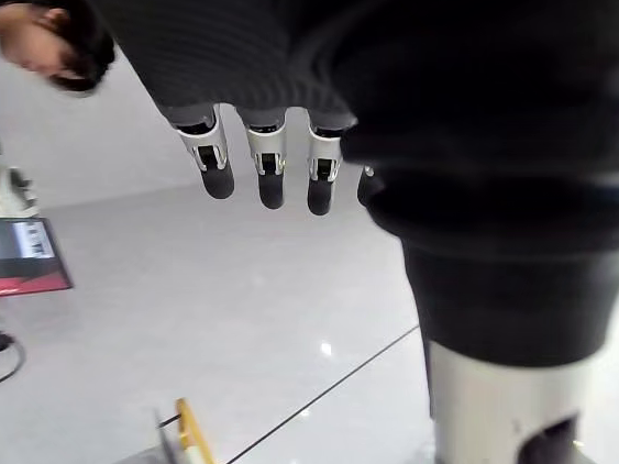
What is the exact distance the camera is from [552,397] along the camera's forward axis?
0.050m

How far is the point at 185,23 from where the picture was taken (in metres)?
0.058

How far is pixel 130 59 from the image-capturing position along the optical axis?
68 mm

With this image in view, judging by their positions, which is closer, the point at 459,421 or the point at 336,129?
the point at 459,421

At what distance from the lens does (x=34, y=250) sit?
2.550 feet

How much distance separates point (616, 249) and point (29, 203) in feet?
4.938

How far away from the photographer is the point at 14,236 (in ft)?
2.575

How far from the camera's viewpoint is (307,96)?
75 mm

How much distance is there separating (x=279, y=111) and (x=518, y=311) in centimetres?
10.7

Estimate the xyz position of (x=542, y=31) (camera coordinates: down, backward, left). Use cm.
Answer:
(-2.3, -3.9, -2.7)

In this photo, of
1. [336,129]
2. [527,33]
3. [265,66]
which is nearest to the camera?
[527,33]

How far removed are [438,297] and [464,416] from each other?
22 mm

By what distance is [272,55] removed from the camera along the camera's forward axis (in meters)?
0.064

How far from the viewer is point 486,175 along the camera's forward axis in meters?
0.046

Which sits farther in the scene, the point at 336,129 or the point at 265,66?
the point at 336,129

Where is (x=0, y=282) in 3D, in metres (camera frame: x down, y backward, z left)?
(0.105, -0.677, 0.644)

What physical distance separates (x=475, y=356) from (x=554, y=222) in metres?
0.025

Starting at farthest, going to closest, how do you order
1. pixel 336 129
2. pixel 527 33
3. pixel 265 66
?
pixel 336 129, pixel 265 66, pixel 527 33

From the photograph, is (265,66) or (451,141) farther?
(265,66)

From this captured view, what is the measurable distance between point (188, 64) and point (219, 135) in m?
0.063

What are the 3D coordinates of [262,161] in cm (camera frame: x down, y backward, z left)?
(-3.6, -16.9, 2.4)

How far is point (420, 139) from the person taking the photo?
48 mm
